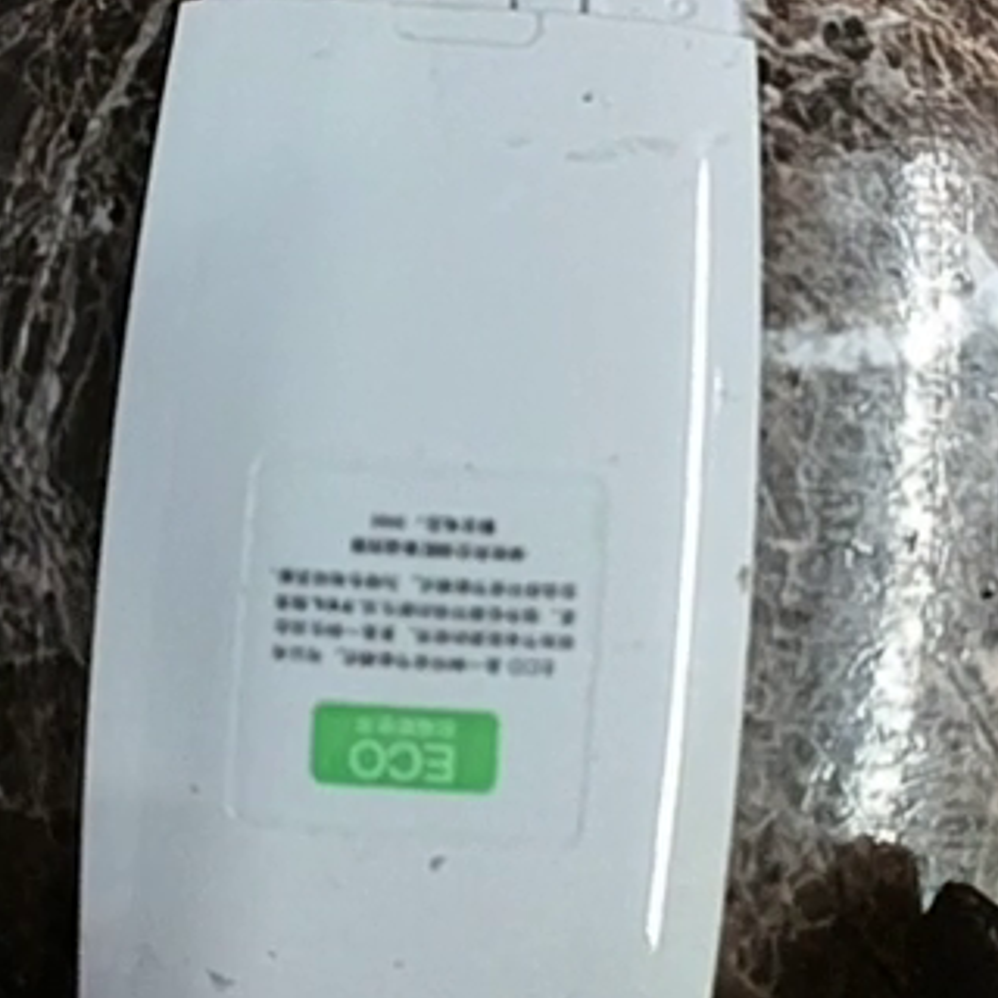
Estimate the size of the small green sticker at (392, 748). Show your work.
Real size ≈ 1.5 cm
Opposite edges: (314, 744), (498, 754)
Size in the image = √((498 − 314)² + (754 − 744)²) = 184 px
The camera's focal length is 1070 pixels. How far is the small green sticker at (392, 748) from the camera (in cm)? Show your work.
Depth = focal length × real size ÷ size in the image = 1070 × 1.5 ÷ 184 = 8.7 cm
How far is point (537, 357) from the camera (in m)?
0.087
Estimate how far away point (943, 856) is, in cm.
9.6
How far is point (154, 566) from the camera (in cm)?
8.5
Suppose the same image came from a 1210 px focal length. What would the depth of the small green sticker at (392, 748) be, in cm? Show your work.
Depth = focal length × real size ÷ size in the image = 1210 × 1.5 ÷ 184 = 9.9 cm
